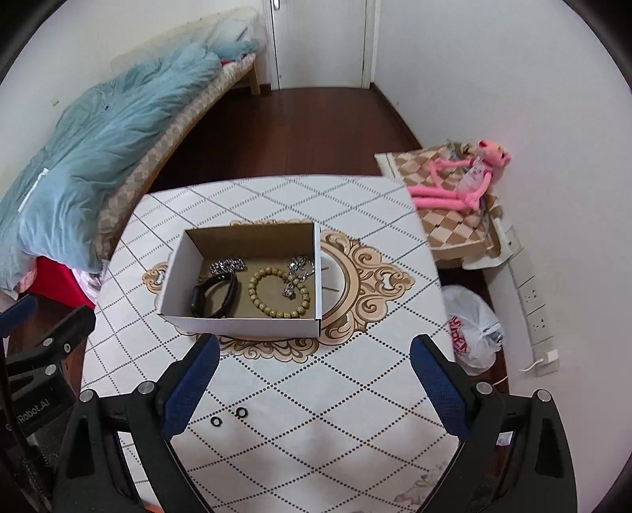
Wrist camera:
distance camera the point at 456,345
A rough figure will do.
Around 20 inches
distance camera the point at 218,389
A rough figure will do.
Around 10 inches
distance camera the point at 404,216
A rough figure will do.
Around 15 inches
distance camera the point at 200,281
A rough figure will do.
Around 12 inches
